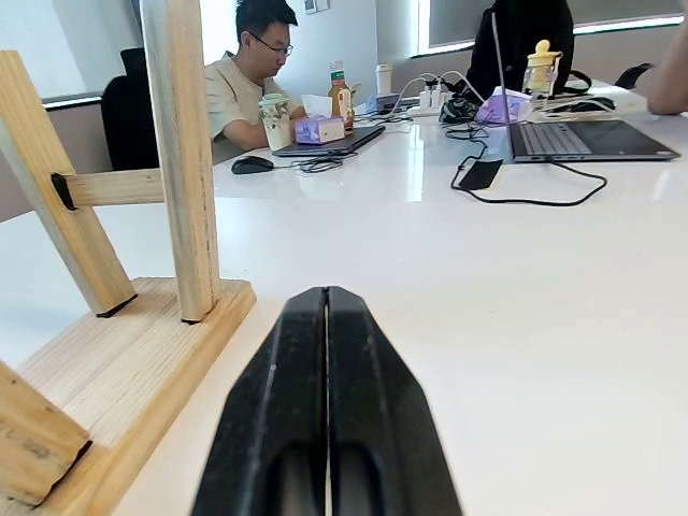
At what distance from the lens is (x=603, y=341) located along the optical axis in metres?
0.236

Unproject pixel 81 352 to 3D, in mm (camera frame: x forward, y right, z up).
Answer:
(245, -192, -57)

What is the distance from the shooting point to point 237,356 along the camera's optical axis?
260mm

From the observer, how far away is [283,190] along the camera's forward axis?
625mm

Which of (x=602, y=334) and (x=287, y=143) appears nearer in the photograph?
(x=602, y=334)

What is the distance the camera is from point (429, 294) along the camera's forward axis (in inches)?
12.06

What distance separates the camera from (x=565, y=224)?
0.388 m

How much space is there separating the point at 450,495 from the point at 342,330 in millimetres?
35

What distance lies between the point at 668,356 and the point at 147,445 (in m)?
0.339

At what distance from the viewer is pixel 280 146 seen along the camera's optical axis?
99.7 centimetres

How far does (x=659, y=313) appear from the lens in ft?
0.828

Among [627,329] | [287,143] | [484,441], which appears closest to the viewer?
[484,441]

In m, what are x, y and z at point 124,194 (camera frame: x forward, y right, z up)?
(0.243, -0.158, 0.062)

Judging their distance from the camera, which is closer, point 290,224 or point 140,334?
point 140,334

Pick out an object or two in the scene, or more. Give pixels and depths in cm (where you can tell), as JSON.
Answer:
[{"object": "laptop", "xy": [586, 135]}, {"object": "seat board", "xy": [128, 367], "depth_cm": 22.5}]

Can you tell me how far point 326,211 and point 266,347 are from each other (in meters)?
0.459

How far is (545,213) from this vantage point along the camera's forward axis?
16.47 inches

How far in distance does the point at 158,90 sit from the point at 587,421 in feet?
1.005
